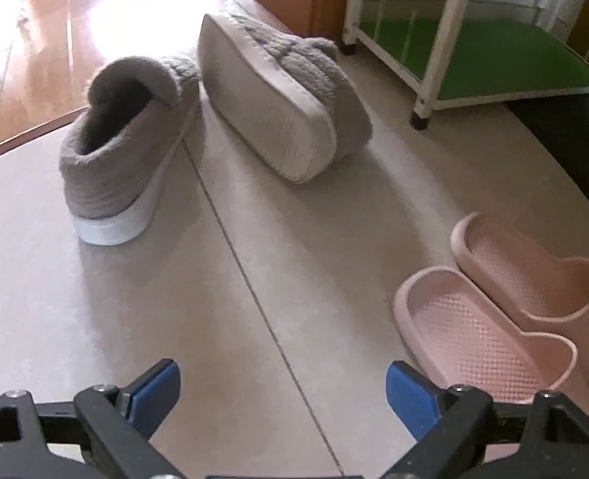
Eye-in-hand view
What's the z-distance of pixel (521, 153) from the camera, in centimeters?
Approximately 45.4 cm
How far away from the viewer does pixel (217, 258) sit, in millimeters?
Approximately 342 mm
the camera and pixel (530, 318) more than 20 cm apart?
Yes
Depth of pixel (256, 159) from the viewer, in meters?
Approximately 0.409 m
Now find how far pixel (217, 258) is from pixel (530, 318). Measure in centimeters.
Approximately 27.6 cm
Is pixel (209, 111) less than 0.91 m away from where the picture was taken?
Yes
